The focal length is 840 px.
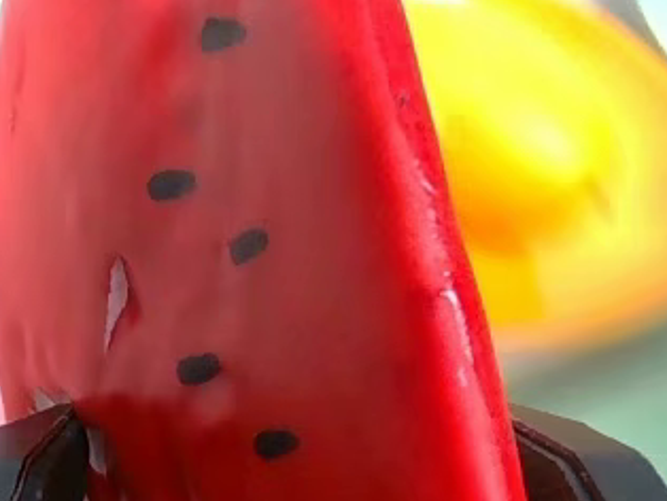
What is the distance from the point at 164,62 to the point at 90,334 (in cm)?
3.4

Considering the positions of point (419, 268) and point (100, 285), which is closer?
point (419, 268)

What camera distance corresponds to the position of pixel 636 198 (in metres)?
0.292

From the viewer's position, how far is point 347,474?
0.210 ft

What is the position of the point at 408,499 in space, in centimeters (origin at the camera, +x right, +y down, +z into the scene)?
(0.5, 1.8, 6.0)

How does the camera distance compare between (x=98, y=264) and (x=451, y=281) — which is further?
(x=98, y=264)

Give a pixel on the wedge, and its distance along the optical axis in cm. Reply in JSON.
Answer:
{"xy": [245, 270], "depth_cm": 7.2}

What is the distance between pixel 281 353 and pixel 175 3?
0.111 feet

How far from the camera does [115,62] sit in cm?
8.4

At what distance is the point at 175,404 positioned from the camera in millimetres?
82

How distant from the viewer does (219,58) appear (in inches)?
2.89

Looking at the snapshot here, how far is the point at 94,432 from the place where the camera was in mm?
96

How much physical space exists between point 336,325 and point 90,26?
0.148 ft

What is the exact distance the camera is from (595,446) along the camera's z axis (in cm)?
8.0

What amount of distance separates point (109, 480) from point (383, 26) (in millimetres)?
61

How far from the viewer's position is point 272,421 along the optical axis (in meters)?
0.070

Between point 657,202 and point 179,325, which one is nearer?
point 179,325

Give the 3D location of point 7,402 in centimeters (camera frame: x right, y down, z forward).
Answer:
(-5.1, 2.4, 12.4)
